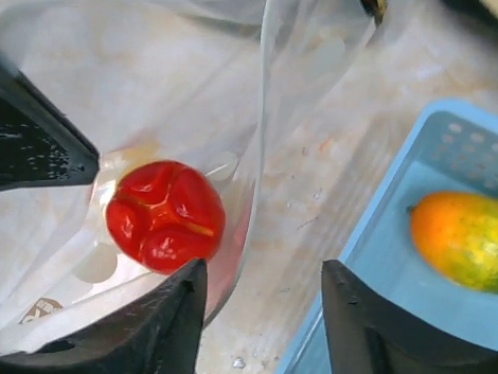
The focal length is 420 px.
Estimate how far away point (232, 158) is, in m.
0.352
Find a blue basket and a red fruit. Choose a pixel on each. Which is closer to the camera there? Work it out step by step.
Blue basket: pixel (460, 147), depth ≈ 28.4 cm
Red fruit: pixel (165, 218), depth ≈ 21.0 cm
Comparison: 21.0 < 28.4
Closer: red fruit
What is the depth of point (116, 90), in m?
0.377
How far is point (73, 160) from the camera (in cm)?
15.7
